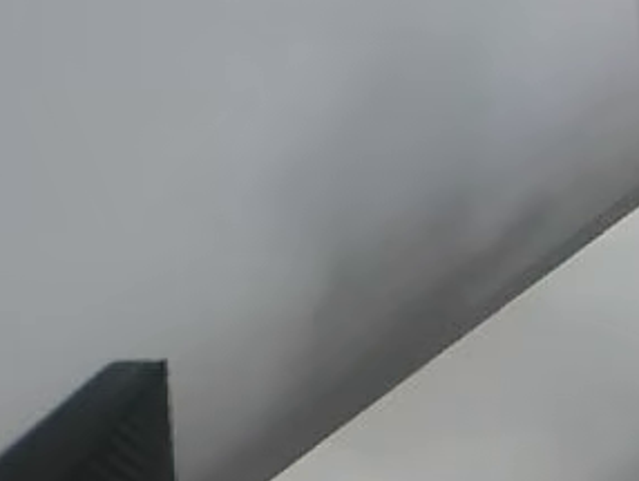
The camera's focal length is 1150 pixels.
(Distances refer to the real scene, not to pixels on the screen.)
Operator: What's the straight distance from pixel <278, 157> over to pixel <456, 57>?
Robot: Roughly 9.5cm.
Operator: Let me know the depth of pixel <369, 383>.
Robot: 60.2cm, roughly.
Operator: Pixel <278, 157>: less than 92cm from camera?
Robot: Yes
